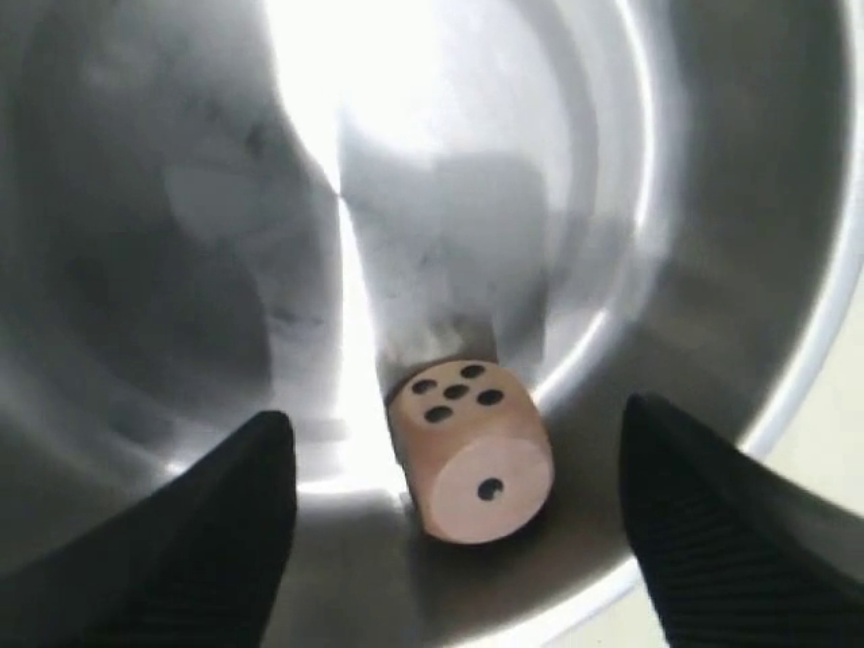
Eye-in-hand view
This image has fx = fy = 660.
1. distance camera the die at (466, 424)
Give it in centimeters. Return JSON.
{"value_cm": 13.3}
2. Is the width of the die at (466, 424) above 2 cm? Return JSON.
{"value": true}
